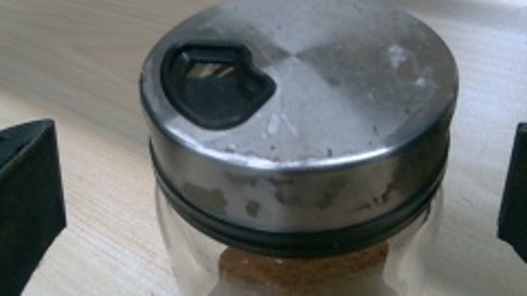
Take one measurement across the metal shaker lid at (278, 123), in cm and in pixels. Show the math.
Actual size ≈ 4.6 cm
Edge pixels: (150, 123), (449, 123)
Size in the image = 449 - 150 = 299 px
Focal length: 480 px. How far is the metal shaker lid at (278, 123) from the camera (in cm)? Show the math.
Depth = focal length * actual size / size in the image = 480 * 4.6 / 299 = 7.4 cm
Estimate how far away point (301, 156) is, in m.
0.066
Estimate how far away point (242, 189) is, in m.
0.069
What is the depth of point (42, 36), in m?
0.338
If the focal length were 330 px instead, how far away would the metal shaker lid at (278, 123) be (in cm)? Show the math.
Depth = focal length * actual size / size in the image = 330 * 4.6 / 299 = 5.1 cm
